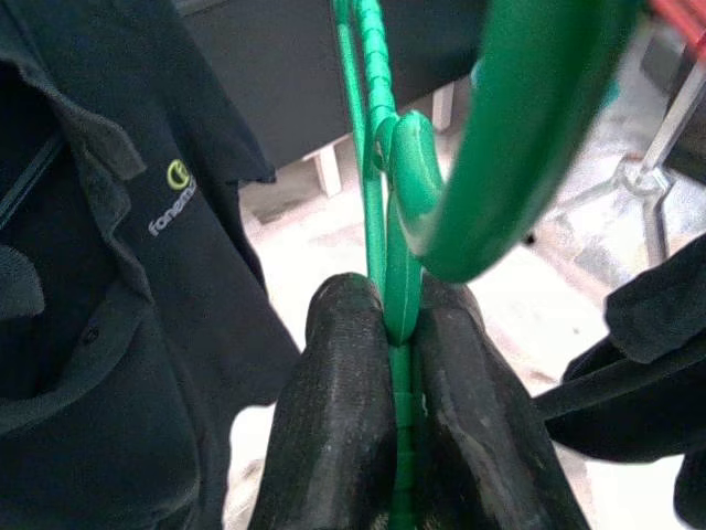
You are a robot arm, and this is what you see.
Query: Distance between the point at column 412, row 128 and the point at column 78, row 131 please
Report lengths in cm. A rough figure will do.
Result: 21
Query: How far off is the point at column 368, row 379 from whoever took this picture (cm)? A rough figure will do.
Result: 6
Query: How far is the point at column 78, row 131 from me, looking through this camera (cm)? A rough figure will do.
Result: 22
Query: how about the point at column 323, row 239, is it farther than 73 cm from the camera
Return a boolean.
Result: true
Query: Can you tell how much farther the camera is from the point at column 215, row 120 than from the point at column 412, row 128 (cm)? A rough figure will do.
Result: 30
